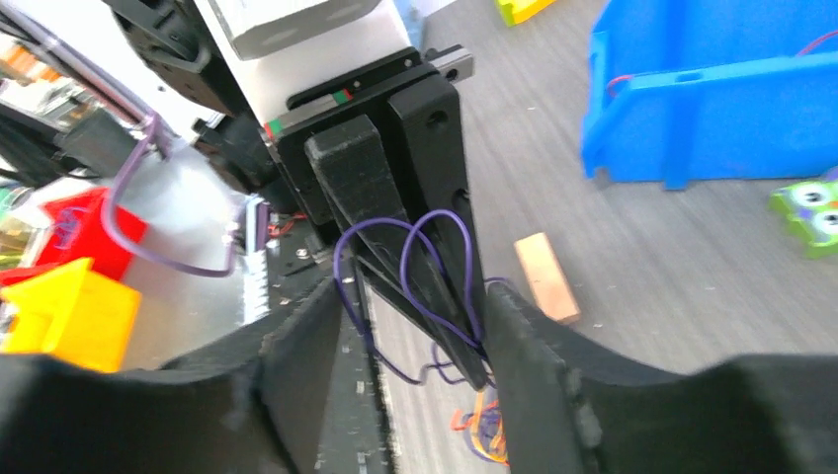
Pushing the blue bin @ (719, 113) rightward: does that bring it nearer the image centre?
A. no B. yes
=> A. no
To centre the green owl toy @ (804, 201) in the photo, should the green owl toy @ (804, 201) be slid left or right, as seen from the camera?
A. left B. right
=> A. left
